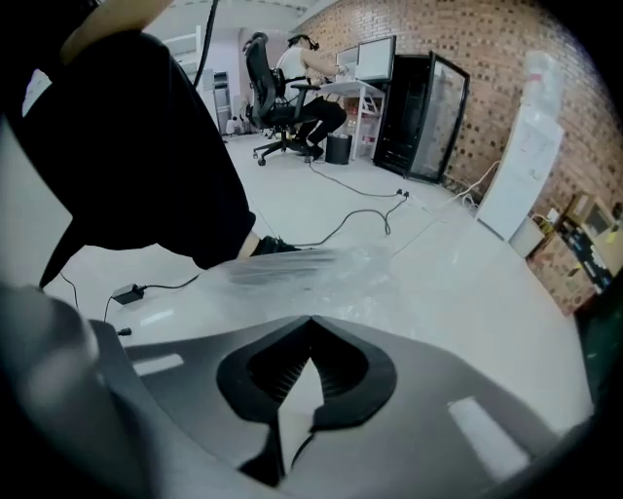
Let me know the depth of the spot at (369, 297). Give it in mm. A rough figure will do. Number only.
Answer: 349
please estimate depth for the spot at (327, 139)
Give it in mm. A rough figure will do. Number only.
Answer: 1116
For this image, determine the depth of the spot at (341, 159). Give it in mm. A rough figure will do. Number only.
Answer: 1172
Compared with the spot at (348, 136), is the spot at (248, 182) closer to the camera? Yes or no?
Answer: Yes
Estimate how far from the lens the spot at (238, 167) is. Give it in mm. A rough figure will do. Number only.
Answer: 1168
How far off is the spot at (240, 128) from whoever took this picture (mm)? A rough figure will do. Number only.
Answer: 3883
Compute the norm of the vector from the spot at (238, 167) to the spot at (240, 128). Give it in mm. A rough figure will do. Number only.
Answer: 4535
